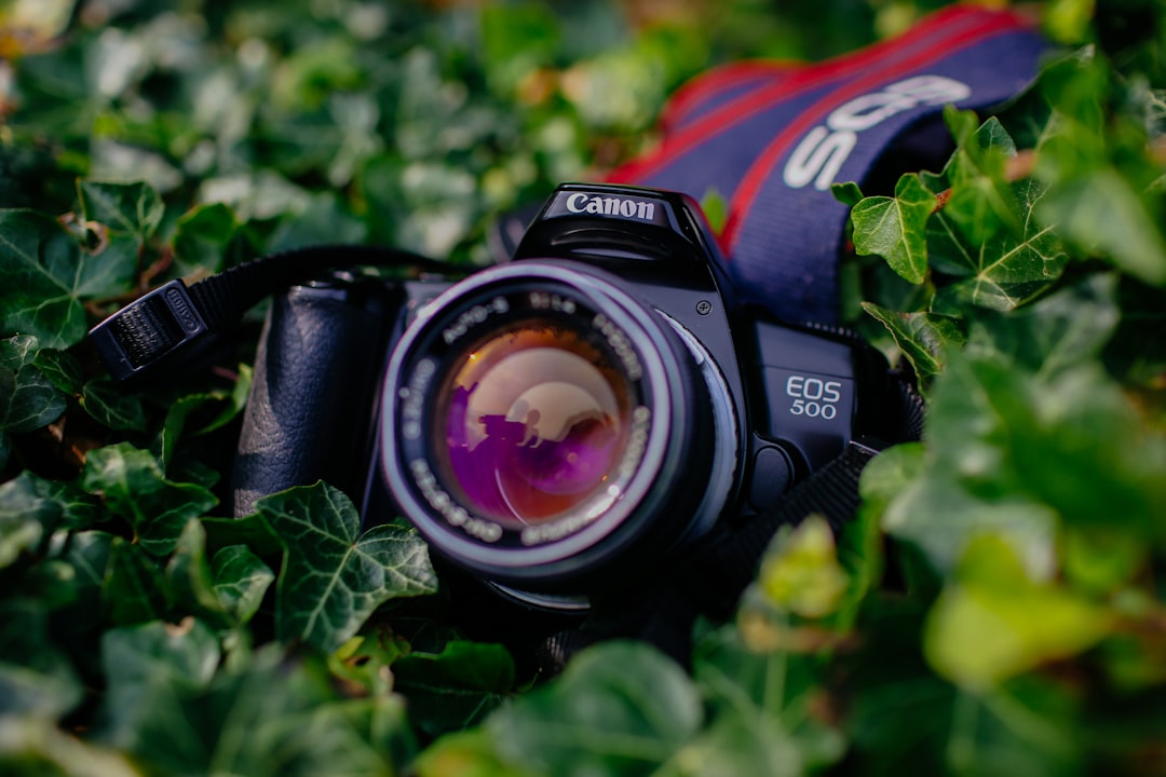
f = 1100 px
[request] Taking the surface at (x=935, y=527) as the reference, how far behind it is the lens barrel at (x=555, y=427) in depth? Reply in plain English.
[reply] Looks like 2.0 inches.
[request] So how far away from us is the camera grip at (x=311, y=391) in this picture? Reply in plain English.
[reply] I'd say 9.7 inches.
[request] So how far away from us is the lens glass element in this picture? Reply in plain English.
[reply] Somewhere near 9.0 inches.
[request] How much distance lies between the strap buckle at (x=147, y=331) and the camera grip at (x=311, y=391), point to point? Reply in plain English.
[reply] Around 1.5 inches.
[request] What's the range from the camera to the strap buckle? Reply in plain English.
[reply] I'd say 9.4 inches.
[request] Depth reading at the camera at (x=561, y=398)? Reply in plain English.
[reply] Around 9.0 inches.
[request] Let me know the depth of the surface at (x=745, y=503). Reply in plain English.
[reply] Around 9.3 inches.
[request] camera to the surface at (x=803, y=648) longer than camera to the surface at (x=689, y=288)? Reply YES or NO.
[reply] NO
